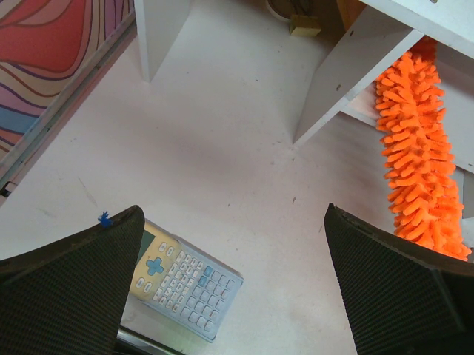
Lateral shift needed to align the end effector with the calculator at (178, 280)?
A) right 0.067 m
B) left 0.067 m
B
Determine the axial distance between the fingertips and the calculator at (178, 280).
A) 0.043 m
B) 0.020 m
A
